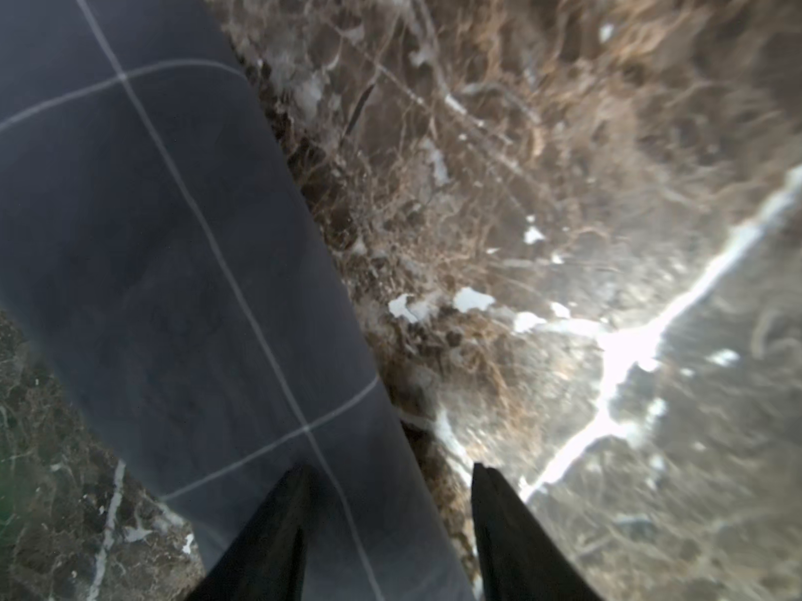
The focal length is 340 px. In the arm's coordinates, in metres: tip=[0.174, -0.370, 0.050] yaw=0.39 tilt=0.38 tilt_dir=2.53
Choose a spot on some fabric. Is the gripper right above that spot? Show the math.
Fabric: at (106, 180)
Going straight down, the gripper lands at: (399, 466)
Error right in the image ≈ -0.069 m
Error up in the image ≈ 0.078 m
Image right, in the arm's axes = (cos(yaw), sin(yaw)) = (cos(0.39), sin(0.39)) = (0.925, 0.380)
Image up, in the arm's axes = (-sin(yaw), cos(yaw)) = (-0.380, 0.925)
Move = error right × image right + error up × image up = -0.069 × (0.925, 0.380) + 0.078 × (-0.380, 0.925) = (-0.093, 0.046) m
New position = tip + move = (0.174, -0.370) + (-0.093, 0.046) = (0.081, -0.324) m
Distance to move = √((-0.093)² + 0.046²) = 0.104 m
Lined up (within 0.02 m)? 0.104 ≥ 0.02, so no
